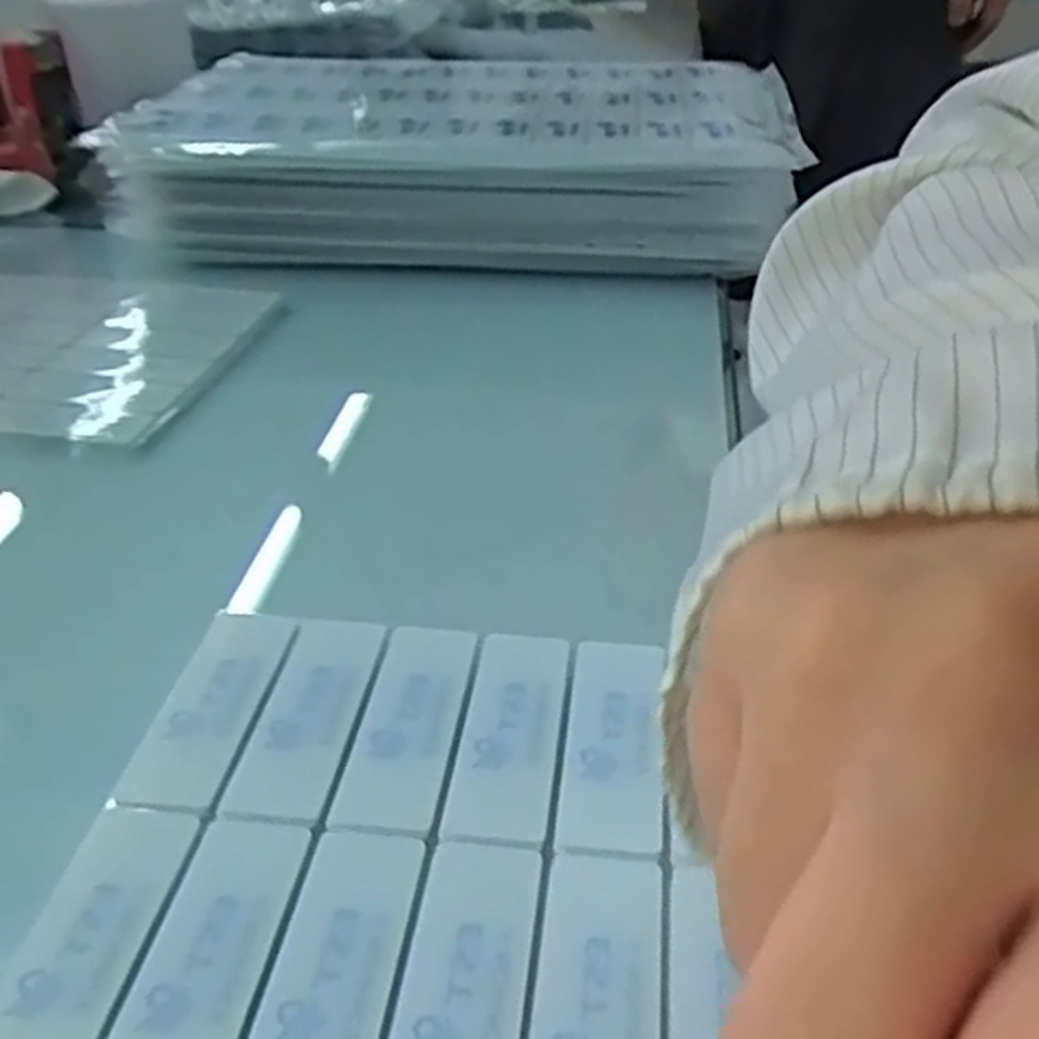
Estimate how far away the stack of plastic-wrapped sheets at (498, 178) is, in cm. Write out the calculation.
Edges: (97, 141), (811, 164)
Real span ≈ 35.2 cm
Span in the image = sqrt((811 - 97)^2 + (164 - 141)^2) = 714 px
Focal length ≈ 1040 px
Distance from the camera = focal length * real span / span in the image = 1040 * 35.2 / 714 = 51.3 cm
